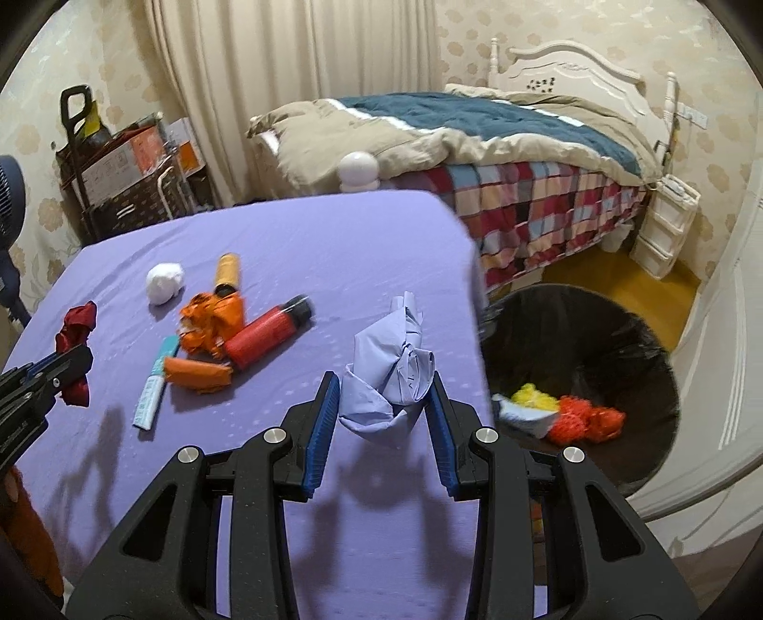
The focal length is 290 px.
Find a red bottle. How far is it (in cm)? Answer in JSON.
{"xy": [266, 329], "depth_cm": 18.6}
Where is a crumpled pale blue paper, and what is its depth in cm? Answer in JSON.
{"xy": [394, 367], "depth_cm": 11.5}
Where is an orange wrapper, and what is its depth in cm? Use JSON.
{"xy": [211, 320], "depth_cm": 18.3}
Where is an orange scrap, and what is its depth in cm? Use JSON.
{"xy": [195, 375], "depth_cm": 15.7}
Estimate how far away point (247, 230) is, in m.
0.33
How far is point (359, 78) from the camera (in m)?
1.65
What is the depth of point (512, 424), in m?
0.30
